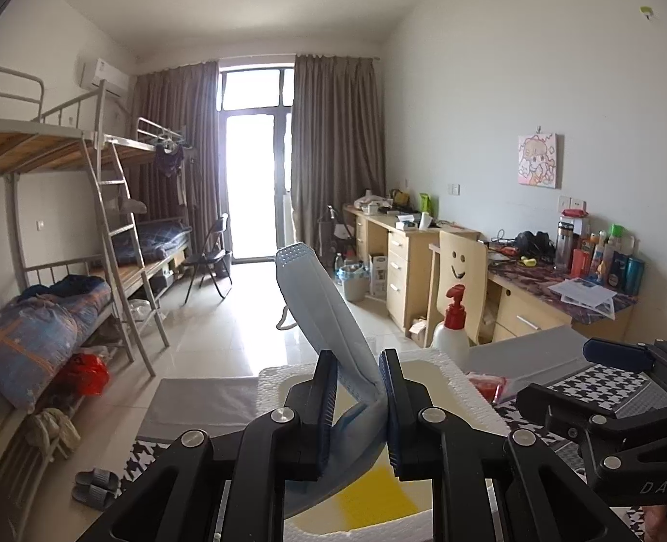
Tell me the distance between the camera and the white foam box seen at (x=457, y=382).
22 centimetres.

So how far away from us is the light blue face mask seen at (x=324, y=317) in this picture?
11 centimetres.

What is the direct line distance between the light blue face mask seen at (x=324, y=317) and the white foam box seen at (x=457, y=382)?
17 centimetres.

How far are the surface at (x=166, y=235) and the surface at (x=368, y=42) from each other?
352 centimetres.

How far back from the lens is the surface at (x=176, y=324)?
224 centimetres.

